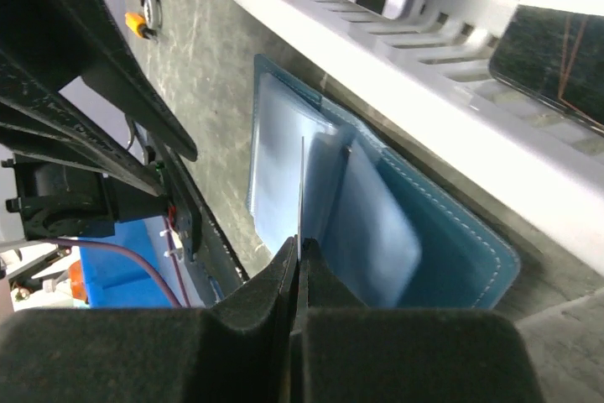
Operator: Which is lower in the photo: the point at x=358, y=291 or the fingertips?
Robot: The point at x=358, y=291.
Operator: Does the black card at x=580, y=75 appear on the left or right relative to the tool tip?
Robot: Right.
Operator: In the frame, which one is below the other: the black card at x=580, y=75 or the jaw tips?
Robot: The jaw tips.
